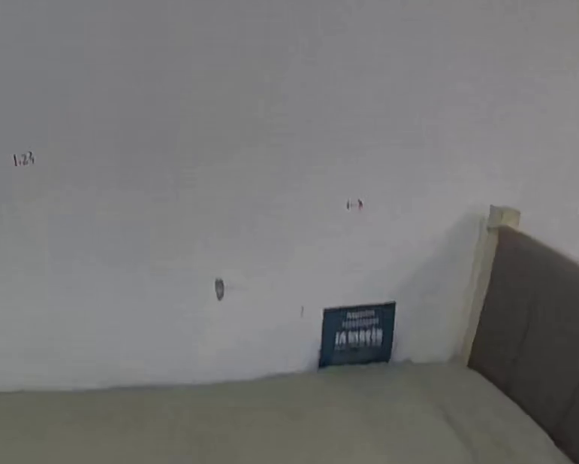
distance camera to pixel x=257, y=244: 82 centimetres
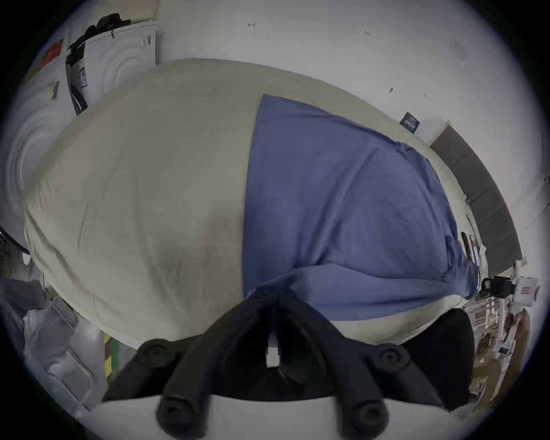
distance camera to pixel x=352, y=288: 16 centimetres
